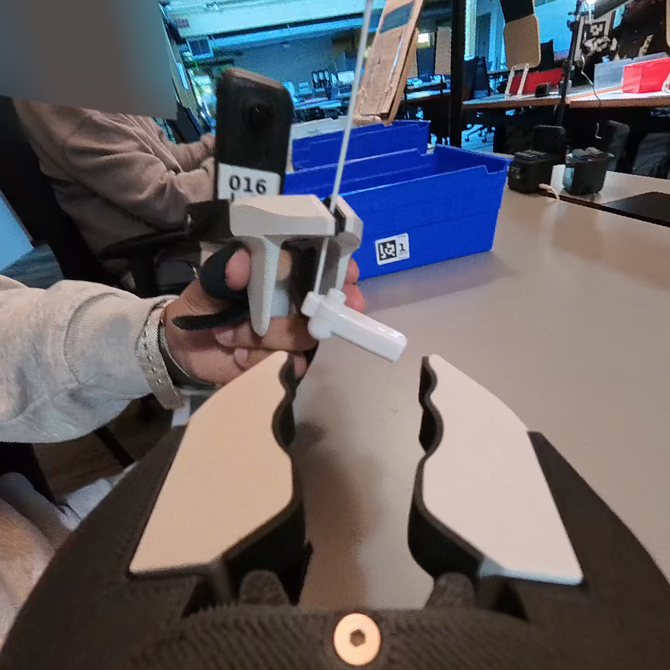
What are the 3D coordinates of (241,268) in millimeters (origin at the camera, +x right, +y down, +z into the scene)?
(-43, -30, 187)

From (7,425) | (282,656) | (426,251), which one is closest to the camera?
(282,656)

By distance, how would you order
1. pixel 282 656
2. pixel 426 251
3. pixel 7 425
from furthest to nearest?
pixel 426 251
pixel 7 425
pixel 282 656

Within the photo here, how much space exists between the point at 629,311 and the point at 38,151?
1119 millimetres

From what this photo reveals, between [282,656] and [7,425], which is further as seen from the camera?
[7,425]

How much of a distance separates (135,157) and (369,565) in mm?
985

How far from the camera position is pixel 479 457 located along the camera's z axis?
8.1cm

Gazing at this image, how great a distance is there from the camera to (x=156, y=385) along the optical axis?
0.920 ft

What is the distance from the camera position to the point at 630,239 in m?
0.45

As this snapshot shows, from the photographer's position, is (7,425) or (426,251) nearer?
(7,425)

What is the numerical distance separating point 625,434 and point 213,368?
261mm

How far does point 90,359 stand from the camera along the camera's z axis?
0.911 feet

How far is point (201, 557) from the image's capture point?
0.201 feet

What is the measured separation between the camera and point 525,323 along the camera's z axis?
336 mm

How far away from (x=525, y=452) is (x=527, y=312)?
1.008 feet

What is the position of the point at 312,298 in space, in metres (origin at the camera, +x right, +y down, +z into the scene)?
(-0.009, -0.014, 0.166)

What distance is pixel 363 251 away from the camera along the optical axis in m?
0.45

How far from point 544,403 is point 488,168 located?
1.097 ft

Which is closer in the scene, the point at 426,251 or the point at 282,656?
the point at 282,656

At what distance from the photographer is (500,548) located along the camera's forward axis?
0.198 ft

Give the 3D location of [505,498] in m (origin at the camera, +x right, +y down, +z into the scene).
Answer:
(0.034, 0.033, 0.070)

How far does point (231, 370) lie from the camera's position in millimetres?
246

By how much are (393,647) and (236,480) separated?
44 mm
